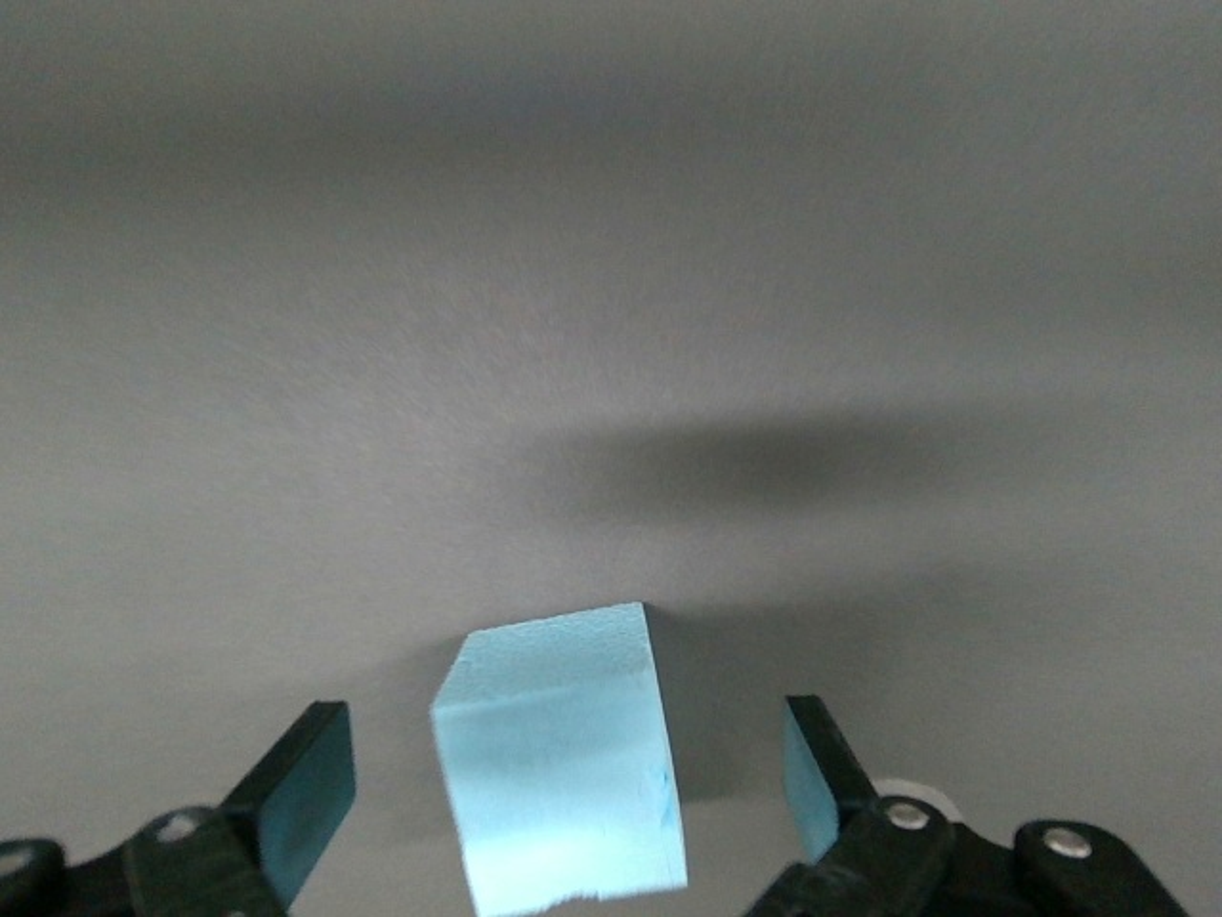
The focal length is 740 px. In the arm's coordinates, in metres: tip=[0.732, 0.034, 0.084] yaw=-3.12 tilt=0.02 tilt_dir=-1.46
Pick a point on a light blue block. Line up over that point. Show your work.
Light blue block: pixel (548, 725)
Spot straight below the gripper: (577, 697)
Error right in the image ≈ -0.008 m
Error up in the image ≈ -0.007 m
Image right, in the arm's axes = (cos(yaw), sin(yaw)) = (cos(-3.12), sin(-3.12)) = (-1.000, -0.022)
Image up, in the arm's axes = (-sin(yaw), cos(yaw)) = (0.022, -1.000)
Move = error right × image right + error up × image up = -0.008 × (-1.000, -0.022) + (-0.007) × (0.022, -1.000) = (0.008, 0.007) m
New position = tip + move = (0.732, 0.034) + (0.008, 0.007) = (0.740, 0.041) m
Distance to move = √(0.008² + 0.007²) = 0.011 m
Lined up already (within 0.02 m)? 0.011 < 0.02, so yes
